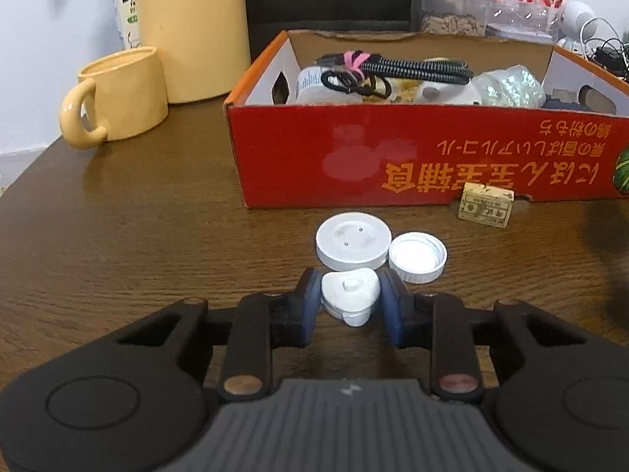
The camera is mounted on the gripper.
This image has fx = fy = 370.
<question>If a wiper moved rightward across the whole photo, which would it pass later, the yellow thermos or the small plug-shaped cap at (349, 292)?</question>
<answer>the small plug-shaped cap</answer>
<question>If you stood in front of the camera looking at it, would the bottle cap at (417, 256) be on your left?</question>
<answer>yes</answer>
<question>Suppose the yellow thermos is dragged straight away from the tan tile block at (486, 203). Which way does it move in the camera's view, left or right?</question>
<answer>left</answer>
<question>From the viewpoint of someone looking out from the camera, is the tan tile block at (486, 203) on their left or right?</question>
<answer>right</answer>
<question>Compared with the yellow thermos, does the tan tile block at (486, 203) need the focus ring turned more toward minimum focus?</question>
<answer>yes</answer>
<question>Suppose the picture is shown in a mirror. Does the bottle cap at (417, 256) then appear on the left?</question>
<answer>yes</answer>
